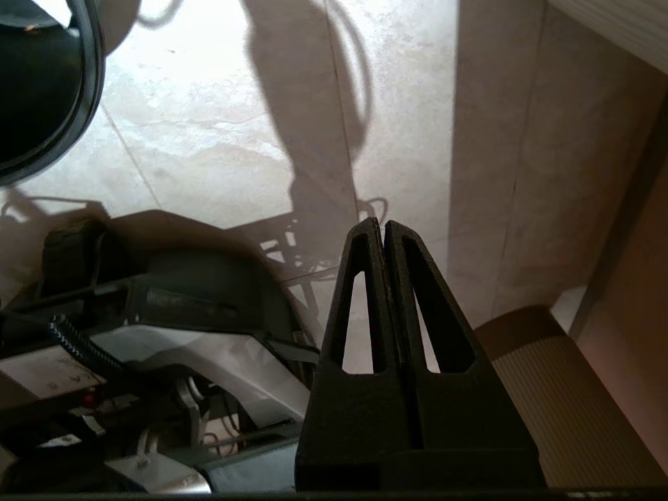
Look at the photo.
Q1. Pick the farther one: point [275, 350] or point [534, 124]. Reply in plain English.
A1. Point [534, 124] is the farther one.

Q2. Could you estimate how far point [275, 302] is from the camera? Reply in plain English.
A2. 731 millimetres, roughly.

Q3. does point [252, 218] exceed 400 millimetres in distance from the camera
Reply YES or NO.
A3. YES

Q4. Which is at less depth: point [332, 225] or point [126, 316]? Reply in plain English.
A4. The closer one is point [126, 316].

